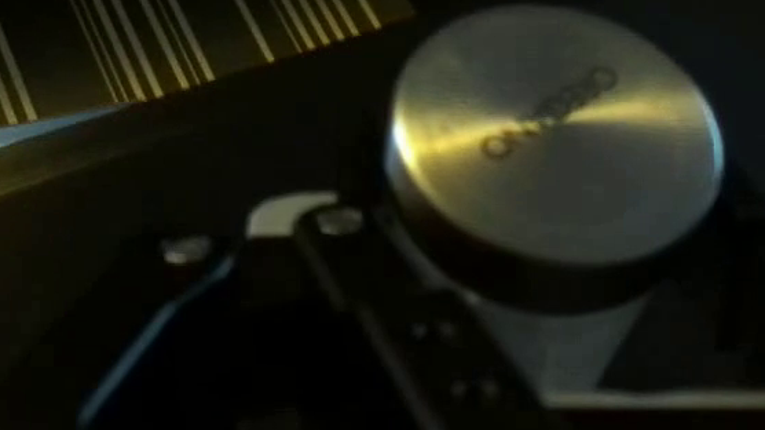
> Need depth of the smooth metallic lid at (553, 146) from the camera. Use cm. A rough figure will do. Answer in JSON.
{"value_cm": 13}
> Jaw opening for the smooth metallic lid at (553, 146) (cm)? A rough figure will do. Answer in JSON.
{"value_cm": 4}
